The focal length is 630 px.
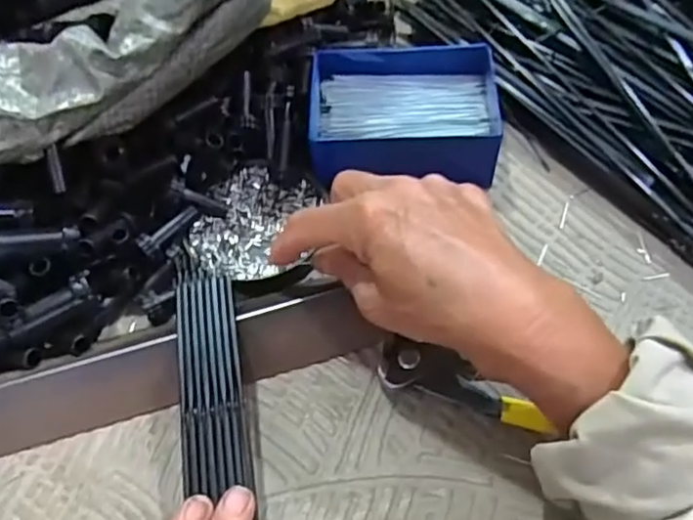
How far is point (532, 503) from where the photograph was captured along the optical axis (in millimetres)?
285

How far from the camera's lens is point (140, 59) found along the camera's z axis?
0.306m

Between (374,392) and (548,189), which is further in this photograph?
(548,189)

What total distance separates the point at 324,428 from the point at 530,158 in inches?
8.21

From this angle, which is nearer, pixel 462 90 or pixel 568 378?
pixel 568 378

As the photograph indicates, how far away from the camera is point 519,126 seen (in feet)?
1.314

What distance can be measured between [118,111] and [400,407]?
0.214m

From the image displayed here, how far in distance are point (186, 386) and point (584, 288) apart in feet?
0.708

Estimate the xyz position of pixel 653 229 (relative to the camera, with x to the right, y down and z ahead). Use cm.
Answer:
(17.3, -1.7, 35.5)

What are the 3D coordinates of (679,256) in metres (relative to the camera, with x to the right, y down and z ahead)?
(0.184, -0.002, 0.348)

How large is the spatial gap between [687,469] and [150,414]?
0.783 ft

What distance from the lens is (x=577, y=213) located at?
1.212ft

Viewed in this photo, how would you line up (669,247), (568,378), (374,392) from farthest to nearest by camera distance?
(669,247) → (374,392) → (568,378)

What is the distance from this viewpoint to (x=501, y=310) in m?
0.239

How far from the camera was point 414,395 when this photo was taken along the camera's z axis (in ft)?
1.027

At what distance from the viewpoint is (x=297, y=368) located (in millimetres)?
329

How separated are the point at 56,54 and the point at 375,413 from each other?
233 mm

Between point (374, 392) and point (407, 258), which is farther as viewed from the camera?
point (374, 392)

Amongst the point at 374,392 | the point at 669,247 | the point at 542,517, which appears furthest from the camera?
the point at 669,247

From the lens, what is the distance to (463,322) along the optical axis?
244mm

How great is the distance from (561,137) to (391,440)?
0.213 meters

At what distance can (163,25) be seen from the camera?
302mm

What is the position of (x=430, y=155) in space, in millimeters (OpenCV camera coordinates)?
(52, -64, 389)
